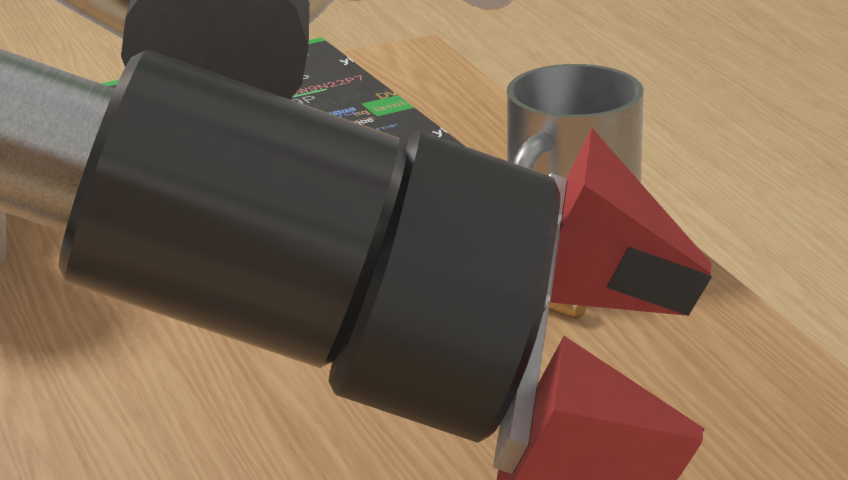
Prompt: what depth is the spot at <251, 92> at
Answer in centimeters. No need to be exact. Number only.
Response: 50

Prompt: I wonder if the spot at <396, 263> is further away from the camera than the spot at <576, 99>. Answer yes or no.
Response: No

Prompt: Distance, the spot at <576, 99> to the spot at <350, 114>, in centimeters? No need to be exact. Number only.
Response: 16

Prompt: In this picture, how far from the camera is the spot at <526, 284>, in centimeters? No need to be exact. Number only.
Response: 49

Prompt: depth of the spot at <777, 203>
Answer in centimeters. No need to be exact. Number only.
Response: 266

